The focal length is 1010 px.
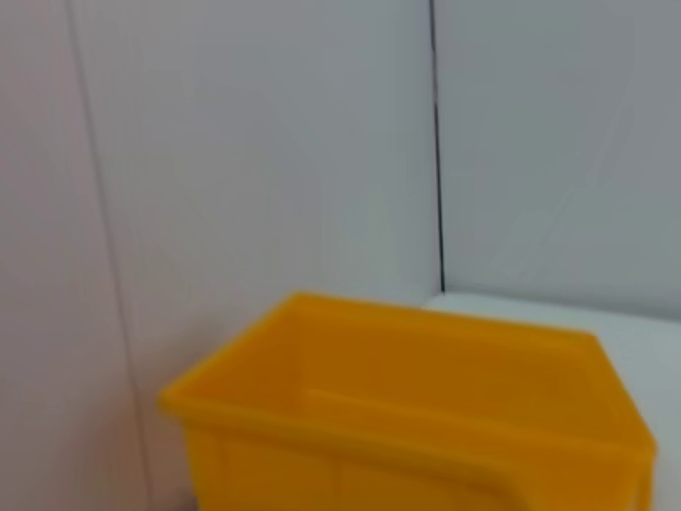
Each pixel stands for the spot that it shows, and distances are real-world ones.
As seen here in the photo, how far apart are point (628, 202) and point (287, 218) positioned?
300mm

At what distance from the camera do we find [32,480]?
0.51m

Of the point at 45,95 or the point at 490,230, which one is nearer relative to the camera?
the point at 45,95

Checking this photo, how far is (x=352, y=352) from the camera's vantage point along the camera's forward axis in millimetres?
586

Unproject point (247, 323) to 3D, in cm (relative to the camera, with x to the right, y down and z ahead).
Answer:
(-6.0, 4.4, 65.2)

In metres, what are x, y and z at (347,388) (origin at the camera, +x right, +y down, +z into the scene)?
(0.004, 0.079, 0.596)

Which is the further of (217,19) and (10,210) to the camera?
(217,19)

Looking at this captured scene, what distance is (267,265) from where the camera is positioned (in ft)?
2.18

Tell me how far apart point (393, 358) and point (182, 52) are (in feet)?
0.68

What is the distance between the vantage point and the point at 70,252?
0.51 meters

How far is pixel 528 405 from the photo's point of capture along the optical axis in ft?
1.80

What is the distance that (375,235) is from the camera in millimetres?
795

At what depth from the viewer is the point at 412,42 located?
80.8 centimetres

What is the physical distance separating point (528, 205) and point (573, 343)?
341 millimetres

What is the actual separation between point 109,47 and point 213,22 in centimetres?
8.8

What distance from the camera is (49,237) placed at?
49.5 cm

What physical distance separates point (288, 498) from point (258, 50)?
0.28m

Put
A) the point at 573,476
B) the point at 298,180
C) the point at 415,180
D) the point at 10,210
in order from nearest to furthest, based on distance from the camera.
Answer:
the point at 10,210, the point at 573,476, the point at 298,180, the point at 415,180

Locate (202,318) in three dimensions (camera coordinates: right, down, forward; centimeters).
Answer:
(-8.3, 3.8, 61.0)

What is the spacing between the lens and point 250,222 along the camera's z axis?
0.64 metres

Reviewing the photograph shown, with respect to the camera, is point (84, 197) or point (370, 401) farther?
point (370, 401)

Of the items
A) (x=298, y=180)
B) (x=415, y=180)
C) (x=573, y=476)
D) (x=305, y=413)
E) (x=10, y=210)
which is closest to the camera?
(x=10, y=210)

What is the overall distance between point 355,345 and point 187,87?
17.5 centimetres
